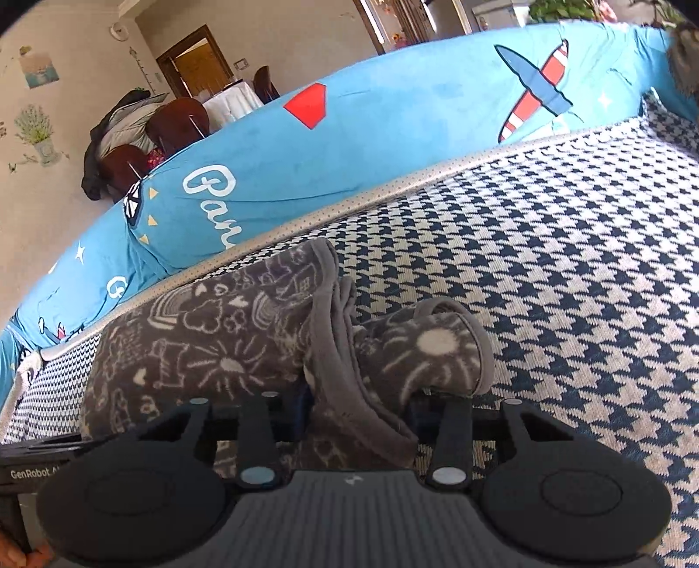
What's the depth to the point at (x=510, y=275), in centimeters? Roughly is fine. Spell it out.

twenty-two centimetres

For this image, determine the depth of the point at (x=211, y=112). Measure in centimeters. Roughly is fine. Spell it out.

one hundred fifty-seven centimetres

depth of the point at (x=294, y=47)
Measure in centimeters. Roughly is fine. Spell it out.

three hundred one centimetres

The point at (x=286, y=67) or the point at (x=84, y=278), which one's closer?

the point at (x=84, y=278)

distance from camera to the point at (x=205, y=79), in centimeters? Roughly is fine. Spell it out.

three hundred nineteen centimetres

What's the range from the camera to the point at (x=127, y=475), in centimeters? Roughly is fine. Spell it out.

five centimetres

